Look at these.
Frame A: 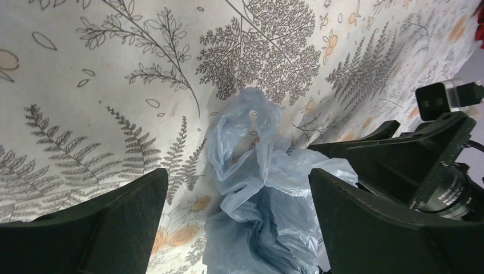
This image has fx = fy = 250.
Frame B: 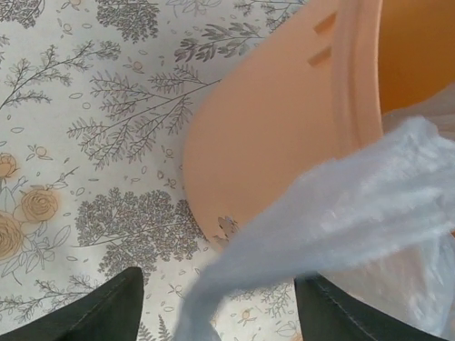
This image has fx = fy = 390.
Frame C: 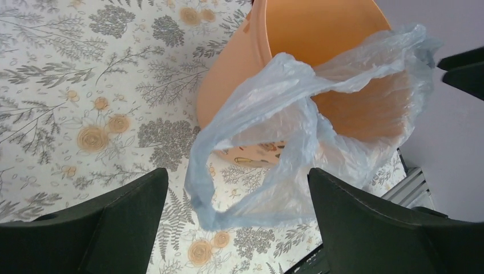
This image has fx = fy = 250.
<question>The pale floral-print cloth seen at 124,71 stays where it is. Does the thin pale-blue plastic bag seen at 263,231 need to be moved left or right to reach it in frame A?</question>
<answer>Left.</answer>
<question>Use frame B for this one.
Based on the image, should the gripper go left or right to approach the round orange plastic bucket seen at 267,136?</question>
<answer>Right.</answer>
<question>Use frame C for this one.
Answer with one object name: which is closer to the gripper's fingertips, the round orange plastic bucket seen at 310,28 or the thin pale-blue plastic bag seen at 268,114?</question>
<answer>The thin pale-blue plastic bag.</answer>
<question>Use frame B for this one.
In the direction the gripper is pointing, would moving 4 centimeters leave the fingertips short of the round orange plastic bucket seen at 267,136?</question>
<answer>Yes.</answer>
